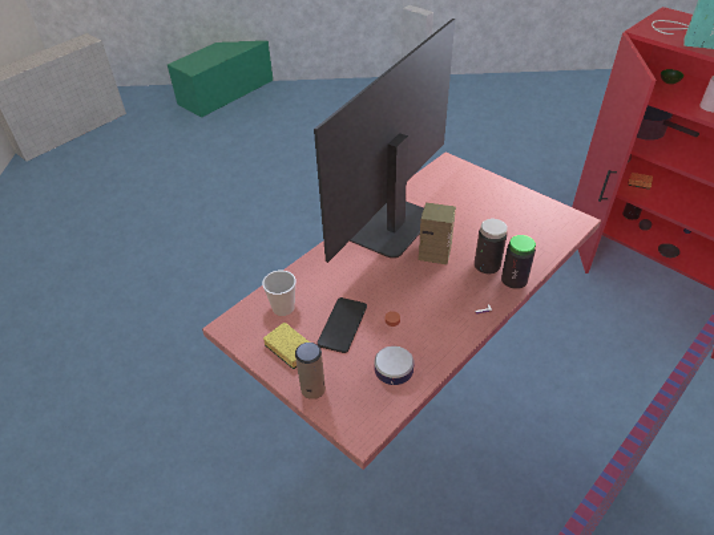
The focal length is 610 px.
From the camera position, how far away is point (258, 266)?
9.594 feet

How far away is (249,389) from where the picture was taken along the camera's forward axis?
2413 millimetres

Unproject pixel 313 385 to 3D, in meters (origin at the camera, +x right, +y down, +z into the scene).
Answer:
(-0.090, 0.242, 1.233)

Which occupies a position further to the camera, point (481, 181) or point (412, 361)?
point (481, 181)

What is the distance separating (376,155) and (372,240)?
263 mm

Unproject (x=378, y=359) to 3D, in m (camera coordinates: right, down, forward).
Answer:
(0.046, 0.197, 1.301)

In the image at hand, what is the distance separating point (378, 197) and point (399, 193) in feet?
0.221

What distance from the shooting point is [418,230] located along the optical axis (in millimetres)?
1635

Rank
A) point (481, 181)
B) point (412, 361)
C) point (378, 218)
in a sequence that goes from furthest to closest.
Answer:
point (481, 181)
point (378, 218)
point (412, 361)

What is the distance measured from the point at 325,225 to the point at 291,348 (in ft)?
0.931

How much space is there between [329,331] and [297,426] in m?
1.018

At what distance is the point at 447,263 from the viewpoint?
1.547 meters

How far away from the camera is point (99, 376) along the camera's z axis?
2.476 metres

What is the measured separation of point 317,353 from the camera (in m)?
1.191

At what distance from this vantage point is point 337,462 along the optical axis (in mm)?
2178

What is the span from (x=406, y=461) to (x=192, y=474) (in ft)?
2.548

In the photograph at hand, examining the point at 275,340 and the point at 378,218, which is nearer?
the point at 275,340

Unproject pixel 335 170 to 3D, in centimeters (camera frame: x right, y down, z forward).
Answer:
(-4.5, -20.6, 129.2)

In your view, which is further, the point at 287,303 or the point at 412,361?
the point at 287,303

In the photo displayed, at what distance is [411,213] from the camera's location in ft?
5.538

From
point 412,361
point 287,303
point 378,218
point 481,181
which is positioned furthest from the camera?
point 481,181

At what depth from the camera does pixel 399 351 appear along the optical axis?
131.5 cm

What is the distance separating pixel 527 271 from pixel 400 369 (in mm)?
405
